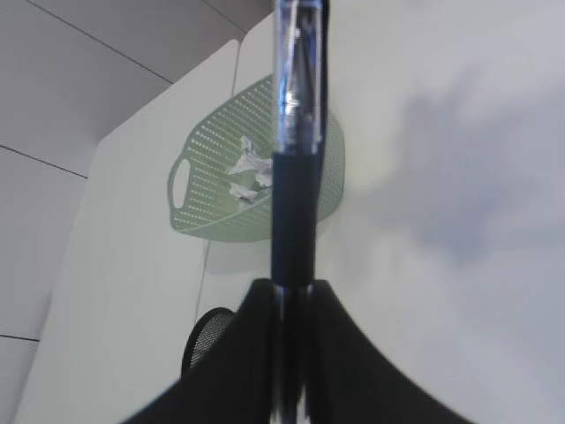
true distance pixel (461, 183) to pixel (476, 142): 0.036 meters
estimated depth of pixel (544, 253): 0.298 meters
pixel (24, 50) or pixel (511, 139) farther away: Pixel (24, 50)
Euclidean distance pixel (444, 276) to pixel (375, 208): 0.097 meters
